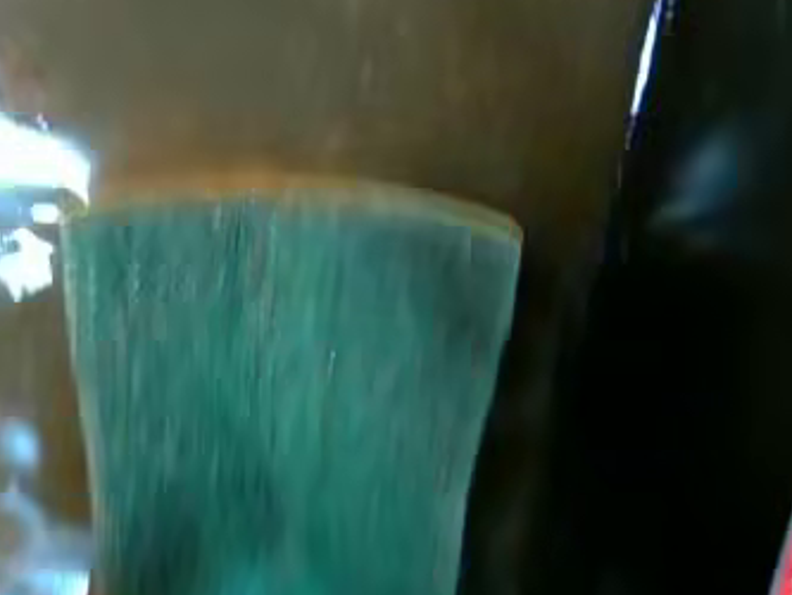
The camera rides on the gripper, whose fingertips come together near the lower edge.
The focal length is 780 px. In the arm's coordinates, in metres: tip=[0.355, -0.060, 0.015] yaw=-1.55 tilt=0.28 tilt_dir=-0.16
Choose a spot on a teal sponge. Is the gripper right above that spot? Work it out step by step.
Teal sponge: pixel (281, 455)
Going straight down, the gripper lands at: (275, 564)
Gap right in the picture ≈ 0.000 m
Gap up in the picture ≈ 0.015 m
Picture right, in the arm's axes = (cos(yaw), sin(yaw)) = (cos(-1.55), sin(-1.55)) = (0.021, -1.000)
Picture up, in the arm's axes = (-sin(yaw), cos(yaw)) = (1.000, 0.021)
Move = gap right × picture right + gap up × picture up = 0.000 × (0.021, -1.000) + 0.015 × (1.000, 0.021) = (0.015, 0.000) m
Goal = tip + move = (0.355, -0.060) + (0.015, 0.000) = (0.370, -0.060) m
Length of the move = √(0.015² + 0.000²) = 0.015 m
Lined up (within 0.02 m)? 0.015 < 0.02, so yes
